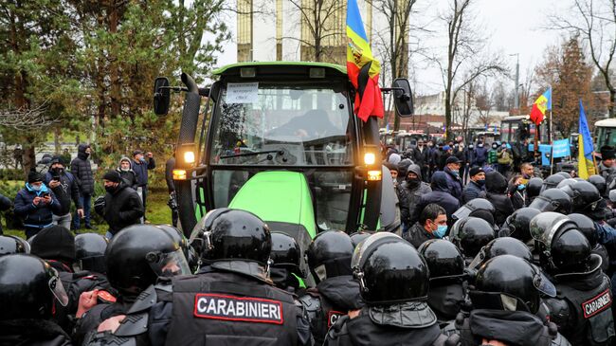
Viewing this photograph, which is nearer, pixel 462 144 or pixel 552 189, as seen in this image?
pixel 552 189

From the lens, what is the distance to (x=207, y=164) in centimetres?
564

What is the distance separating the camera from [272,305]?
247 centimetres

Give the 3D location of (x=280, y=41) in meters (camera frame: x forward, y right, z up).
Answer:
(29.86, -1.52, 7.43)

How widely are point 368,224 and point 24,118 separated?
31.0ft

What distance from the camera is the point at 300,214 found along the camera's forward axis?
4.67 meters

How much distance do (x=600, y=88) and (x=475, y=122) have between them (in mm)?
20266

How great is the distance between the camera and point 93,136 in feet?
44.5

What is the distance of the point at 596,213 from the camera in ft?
17.5

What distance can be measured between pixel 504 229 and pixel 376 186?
1.32m

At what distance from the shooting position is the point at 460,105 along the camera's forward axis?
69.2 m

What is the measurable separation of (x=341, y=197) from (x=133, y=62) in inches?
366

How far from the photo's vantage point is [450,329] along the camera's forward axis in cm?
279

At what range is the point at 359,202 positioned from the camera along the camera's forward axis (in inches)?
222

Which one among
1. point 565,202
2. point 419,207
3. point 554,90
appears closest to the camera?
point 565,202

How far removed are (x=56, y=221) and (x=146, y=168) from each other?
3.79 meters

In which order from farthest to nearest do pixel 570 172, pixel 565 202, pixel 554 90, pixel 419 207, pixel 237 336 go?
pixel 554 90
pixel 570 172
pixel 419 207
pixel 565 202
pixel 237 336

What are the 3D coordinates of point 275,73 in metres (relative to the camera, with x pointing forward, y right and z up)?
(5.67, -0.35, 1.07)

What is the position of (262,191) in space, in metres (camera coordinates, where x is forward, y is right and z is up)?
(4.87, -0.42, -0.17)

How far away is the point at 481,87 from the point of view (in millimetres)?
55594

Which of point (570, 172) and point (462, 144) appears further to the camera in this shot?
point (462, 144)

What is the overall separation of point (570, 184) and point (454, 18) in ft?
77.9
